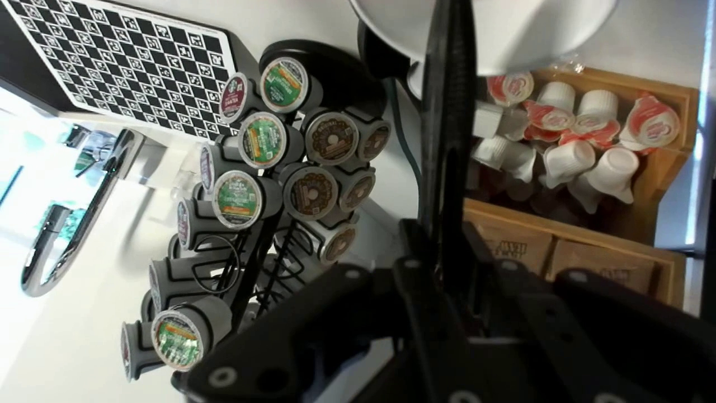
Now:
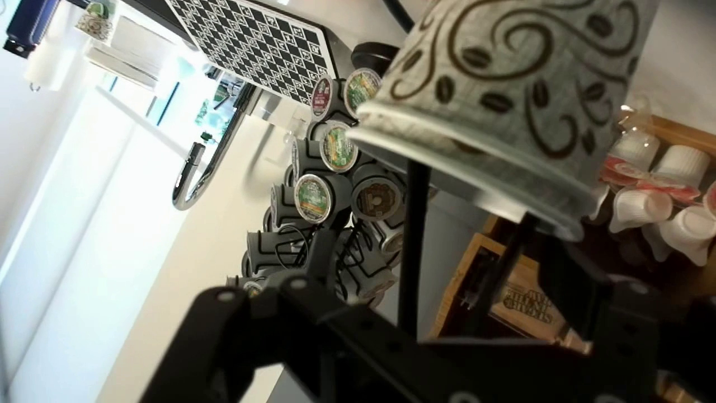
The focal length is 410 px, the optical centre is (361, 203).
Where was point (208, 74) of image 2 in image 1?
[66, 142]
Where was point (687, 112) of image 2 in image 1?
[597, 50]
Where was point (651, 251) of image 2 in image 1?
[581, 206]
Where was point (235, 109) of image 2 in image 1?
[105, 173]
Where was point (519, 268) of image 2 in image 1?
[485, 221]
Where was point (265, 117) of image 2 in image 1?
[142, 182]
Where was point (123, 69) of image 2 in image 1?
out of view
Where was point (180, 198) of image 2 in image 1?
[32, 281]
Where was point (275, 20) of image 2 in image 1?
[168, 29]
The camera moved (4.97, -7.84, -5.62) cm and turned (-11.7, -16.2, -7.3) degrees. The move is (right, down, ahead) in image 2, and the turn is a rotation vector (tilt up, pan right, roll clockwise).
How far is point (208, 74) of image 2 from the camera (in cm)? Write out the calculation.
Same point in image 1: (66, 142)
Lens distortion: small
Corrected for the turn = (66, 142) rotated by (11.7, 16.2, 7.3) degrees = (218, 40)
Shift in y = 40 - 74 = -34 px
Pixels from centre = 40 - 203 = -163 px
Depth = (focal length * move down - pixels from centre * move ahead) / shift = (410 * (-7.84) - (-163) * (-5.62)) / (-34) = (-3214.4 - 916.06) / (-34) = -4130.46 / (-34) = 121.5 cm
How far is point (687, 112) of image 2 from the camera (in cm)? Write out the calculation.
Same point in image 1: (597, 50)
Lens distortion: small
Corrected for the turn = (597, 50) rotated by (11.7, 16.2, 7.3) degrees = (867, -61)
Shift in x = 867 - 687 = 180 px
Pixels from centre = 867 - 361 = 506 px
Depth = (focal length * move right - pixels from centre * move ahead) / shift = (410 * 4.97 - 506 * (-5.62)) / 180 = (2037.7 - (-2843.72)) / 180 = 4881.42 / 180 = 27.1 cm
